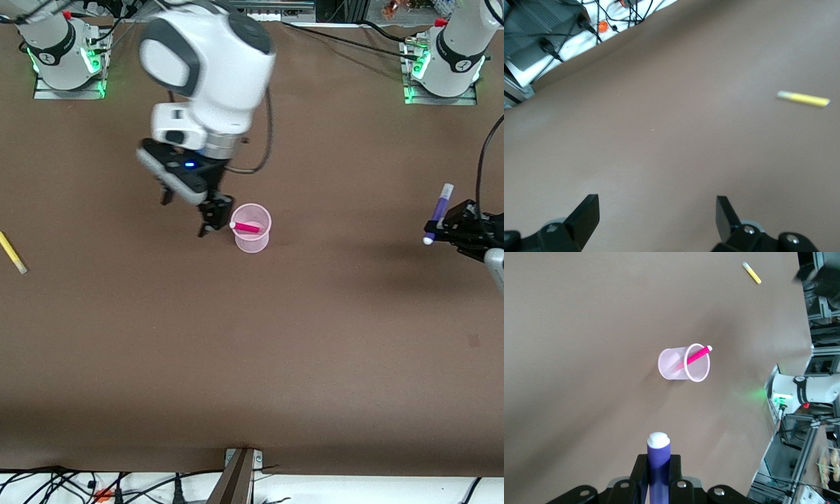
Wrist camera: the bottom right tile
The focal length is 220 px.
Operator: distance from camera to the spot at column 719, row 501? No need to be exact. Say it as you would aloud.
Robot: Ten centimetres
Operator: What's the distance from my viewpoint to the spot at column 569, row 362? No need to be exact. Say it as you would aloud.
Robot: Forty-two centimetres
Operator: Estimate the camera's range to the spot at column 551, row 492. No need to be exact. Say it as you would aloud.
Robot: Forty centimetres
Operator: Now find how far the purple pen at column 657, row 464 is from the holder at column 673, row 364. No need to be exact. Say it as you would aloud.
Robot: Forty-one centimetres
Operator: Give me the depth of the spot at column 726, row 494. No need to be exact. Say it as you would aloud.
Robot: Eleven centimetres
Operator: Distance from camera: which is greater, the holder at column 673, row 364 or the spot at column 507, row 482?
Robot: The holder at column 673, row 364
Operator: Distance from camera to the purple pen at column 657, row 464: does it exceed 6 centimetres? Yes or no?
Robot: Yes
